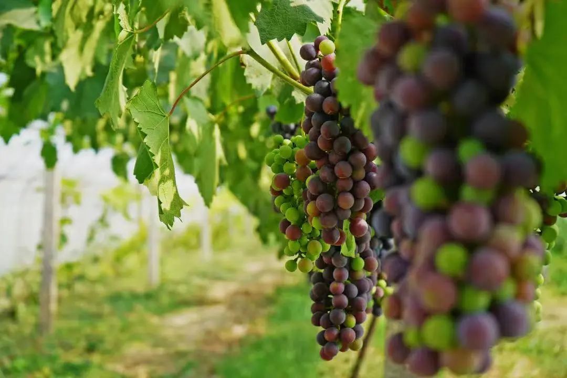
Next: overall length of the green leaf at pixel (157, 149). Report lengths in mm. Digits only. 111
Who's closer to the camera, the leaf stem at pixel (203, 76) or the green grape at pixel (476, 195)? green grape
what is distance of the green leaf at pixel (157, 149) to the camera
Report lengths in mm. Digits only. 602
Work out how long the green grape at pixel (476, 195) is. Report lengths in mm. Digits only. 16
